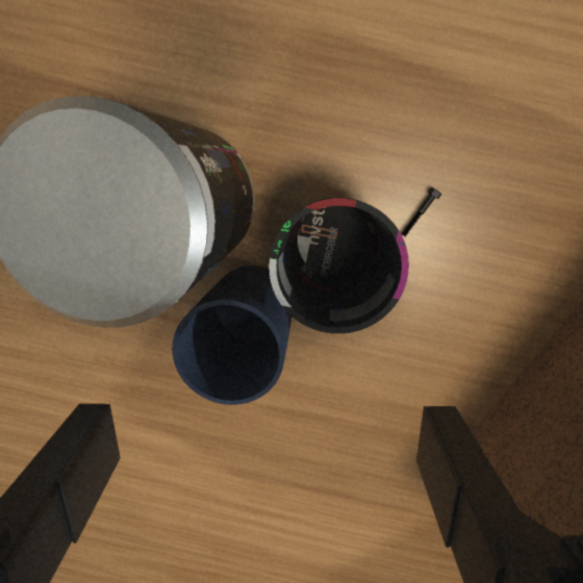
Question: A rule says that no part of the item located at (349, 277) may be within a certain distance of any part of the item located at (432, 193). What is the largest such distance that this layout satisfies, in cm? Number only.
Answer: 1.3

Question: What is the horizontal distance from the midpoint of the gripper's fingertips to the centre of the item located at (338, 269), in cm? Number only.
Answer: 5.1

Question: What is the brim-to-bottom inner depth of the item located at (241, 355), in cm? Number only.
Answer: 6.7

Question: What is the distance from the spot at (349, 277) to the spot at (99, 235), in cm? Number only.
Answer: 13.6

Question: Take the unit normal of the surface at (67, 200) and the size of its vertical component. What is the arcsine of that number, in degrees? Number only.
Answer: 90

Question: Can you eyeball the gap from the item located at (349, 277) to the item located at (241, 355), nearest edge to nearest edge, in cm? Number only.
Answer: 0.9

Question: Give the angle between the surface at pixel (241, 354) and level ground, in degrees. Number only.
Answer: 89

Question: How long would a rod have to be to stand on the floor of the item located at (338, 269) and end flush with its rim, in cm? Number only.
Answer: 6.9

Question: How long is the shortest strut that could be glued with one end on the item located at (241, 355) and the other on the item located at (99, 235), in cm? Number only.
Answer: 0.9

